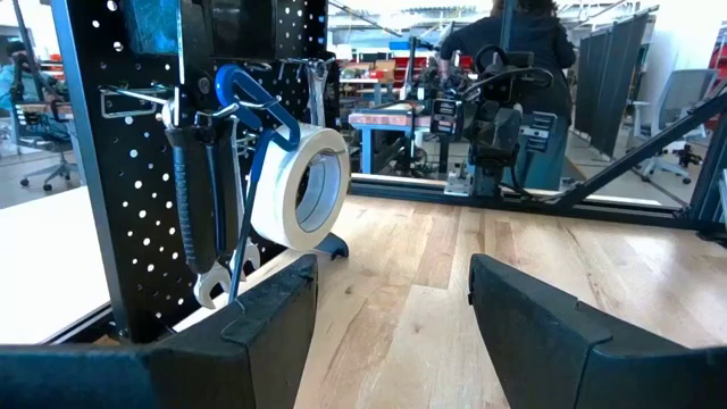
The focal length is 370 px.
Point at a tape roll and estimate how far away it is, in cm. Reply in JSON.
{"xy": [293, 219], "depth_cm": 31.4}
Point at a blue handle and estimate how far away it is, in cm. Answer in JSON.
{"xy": [233, 75], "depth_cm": 21.3}
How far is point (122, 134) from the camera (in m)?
0.268
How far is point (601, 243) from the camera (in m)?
0.580
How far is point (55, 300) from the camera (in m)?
0.417
